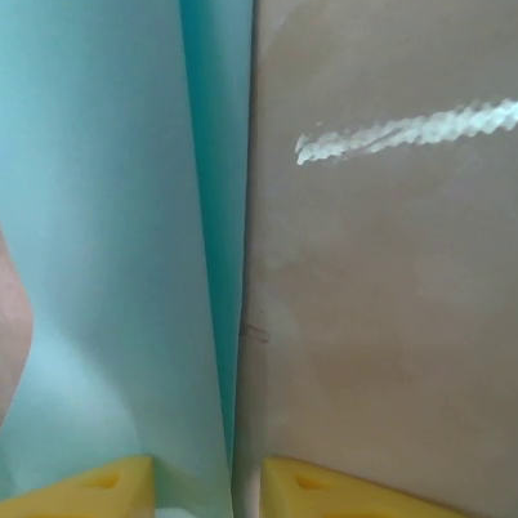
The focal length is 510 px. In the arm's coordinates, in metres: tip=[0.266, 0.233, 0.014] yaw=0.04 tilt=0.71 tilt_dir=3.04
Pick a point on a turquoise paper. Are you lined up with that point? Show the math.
Turquoise paper: pixel (84, 85)
Going straight down, the gripper lands at: (224, 467)
Gap right in the image ≈ -0.023 m
Gap up in the image ≈ 0.067 m
Image right, in the arm's axes = (cos(yaw), sin(yaw)) = (cos(0.04), sin(0.04)) = (0.999, 0.040)
Image up, in the arm's axes = (-sin(yaw), cos(yaw)) = (-0.040, 0.999)
Move = gap right · image right + gap up · image up = -0.023 · (0.999, 0.040) + 0.067 · (-0.040, 0.999) = (-0.026, 0.066) m
Goal = tip + move = (0.266, 0.233) + (-0.026, 0.066) = (0.240, 0.299) m
Distance to move = √((-0.026)² + 0.066²) = 0.071 m
Lined up (within 0.02 m)? 0.071 ≥ 0.02, so no
